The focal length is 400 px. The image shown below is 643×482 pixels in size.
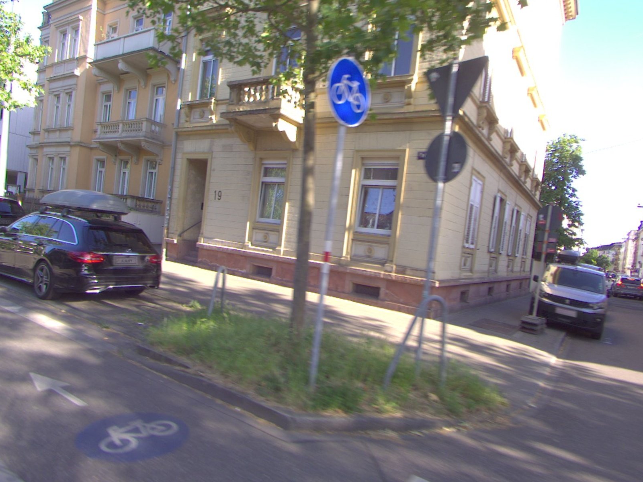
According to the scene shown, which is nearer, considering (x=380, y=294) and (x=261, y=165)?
(x=380, y=294)

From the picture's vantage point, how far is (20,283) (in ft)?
26.4

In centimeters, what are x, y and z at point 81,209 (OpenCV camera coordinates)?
(-430, -54, 729)

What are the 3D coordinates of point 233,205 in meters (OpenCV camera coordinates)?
(-2.78, -1.07, 12.76)

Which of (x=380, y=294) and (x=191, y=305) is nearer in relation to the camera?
(x=191, y=305)

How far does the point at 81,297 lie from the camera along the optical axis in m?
7.38

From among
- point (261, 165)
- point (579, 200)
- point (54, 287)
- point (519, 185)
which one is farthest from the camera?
point (579, 200)

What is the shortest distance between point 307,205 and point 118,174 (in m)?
22.6

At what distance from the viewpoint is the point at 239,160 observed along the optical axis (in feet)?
41.6

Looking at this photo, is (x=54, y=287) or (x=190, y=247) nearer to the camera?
(x=54, y=287)

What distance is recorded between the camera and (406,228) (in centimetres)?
953

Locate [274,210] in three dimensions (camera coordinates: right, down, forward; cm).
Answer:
(-144, -91, 1229)

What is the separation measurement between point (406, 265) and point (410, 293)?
655 millimetres

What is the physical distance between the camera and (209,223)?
1334 cm

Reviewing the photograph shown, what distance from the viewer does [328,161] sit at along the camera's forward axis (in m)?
10.8

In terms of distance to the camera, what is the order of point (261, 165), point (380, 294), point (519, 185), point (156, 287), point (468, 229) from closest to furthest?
point (156, 287) < point (380, 294) < point (468, 229) < point (261, 165) < point (519, 185)

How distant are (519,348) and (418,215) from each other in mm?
3566

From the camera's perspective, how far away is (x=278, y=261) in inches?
455

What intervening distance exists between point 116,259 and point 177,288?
93.0 inches

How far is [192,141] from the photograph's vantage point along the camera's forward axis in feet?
46.0

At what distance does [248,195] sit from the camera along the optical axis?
12.4 metres

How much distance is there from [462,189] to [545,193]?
17326 mm

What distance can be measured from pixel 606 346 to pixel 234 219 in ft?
35.0
